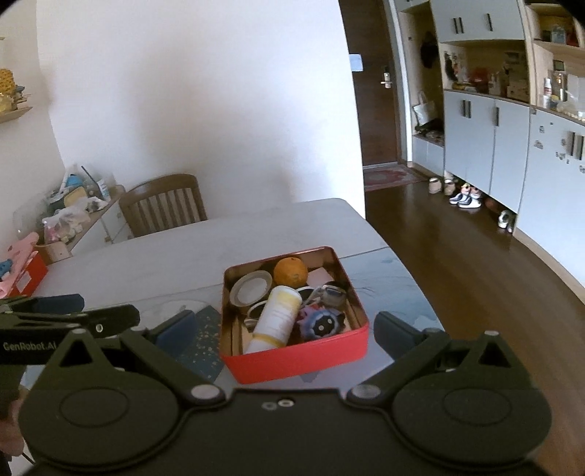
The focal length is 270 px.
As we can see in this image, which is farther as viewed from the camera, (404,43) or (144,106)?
(404,43)

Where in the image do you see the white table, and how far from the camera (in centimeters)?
(154,253), 65.4 centimeters

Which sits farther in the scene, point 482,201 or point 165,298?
point 482,201

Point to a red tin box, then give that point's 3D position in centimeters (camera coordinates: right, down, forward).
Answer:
(300, 363), at (1.7, 13.3, 30.3)

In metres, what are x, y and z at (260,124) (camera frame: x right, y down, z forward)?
(-0.120, -0.600, 1.201)

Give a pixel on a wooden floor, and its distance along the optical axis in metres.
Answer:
(457, 264), 1.469 metres

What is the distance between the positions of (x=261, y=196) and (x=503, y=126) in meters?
1.761

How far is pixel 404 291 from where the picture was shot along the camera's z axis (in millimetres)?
404

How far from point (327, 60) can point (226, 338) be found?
127.4 centimetres

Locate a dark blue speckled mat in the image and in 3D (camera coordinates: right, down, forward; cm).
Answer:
(201,344), at (-13.0, 14.5, 38.9)

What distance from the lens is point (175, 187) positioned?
1.224m

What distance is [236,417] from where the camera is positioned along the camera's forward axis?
48mm

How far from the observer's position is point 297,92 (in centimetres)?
113.5

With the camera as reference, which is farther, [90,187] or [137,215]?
[137,215]

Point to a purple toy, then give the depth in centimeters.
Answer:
(322,324), 32.5 centimeters

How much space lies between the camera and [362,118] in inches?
103.88

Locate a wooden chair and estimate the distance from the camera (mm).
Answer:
(165, 203), 1287 mm

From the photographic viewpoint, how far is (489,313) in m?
1.114

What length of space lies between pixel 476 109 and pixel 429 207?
95.0 centimetres

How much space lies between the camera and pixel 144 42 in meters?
0.877

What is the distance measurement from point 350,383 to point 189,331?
0.255 metres

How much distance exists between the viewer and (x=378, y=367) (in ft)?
1.011

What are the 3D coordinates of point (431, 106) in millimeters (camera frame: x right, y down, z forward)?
(1580, -1563, 2358)
